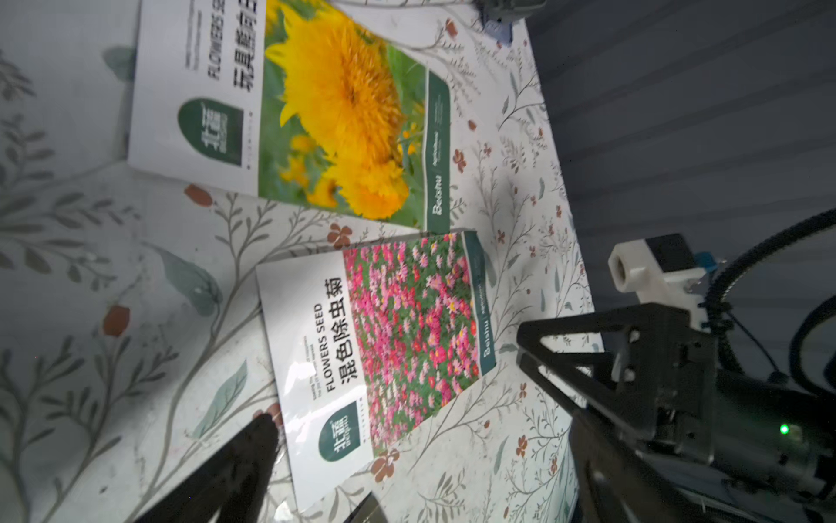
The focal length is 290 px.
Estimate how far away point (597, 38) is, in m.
0.367
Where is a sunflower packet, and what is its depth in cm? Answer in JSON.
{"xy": [283, 107], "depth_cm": 14.4}
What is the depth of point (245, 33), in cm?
13.4
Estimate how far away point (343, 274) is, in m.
0.160
